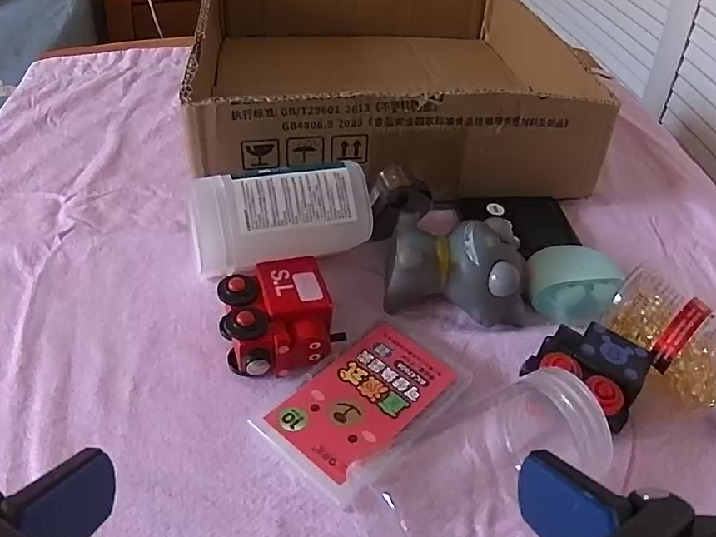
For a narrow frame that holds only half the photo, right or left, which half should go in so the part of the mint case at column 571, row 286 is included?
Right
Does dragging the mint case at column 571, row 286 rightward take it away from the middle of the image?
Yes
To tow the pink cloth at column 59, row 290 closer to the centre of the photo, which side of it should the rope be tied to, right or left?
Right
